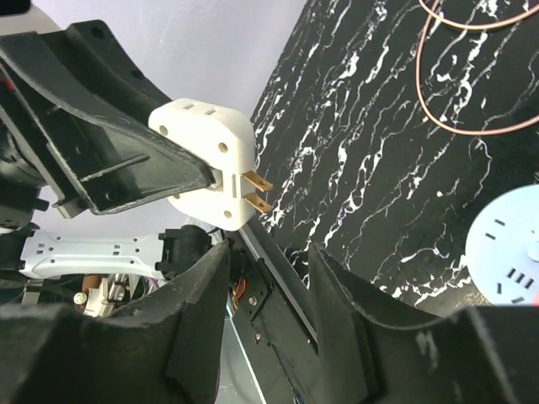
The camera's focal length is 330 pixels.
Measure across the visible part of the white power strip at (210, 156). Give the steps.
True size ≈ 7.0 cm
Edges: (194, 100), (231, 231)
Apparent size = sqrt((231 - 194)^2 + (231 - 100)^2) = 136 px
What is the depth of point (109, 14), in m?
0.585
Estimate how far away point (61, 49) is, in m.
0.183
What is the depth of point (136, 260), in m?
0.484
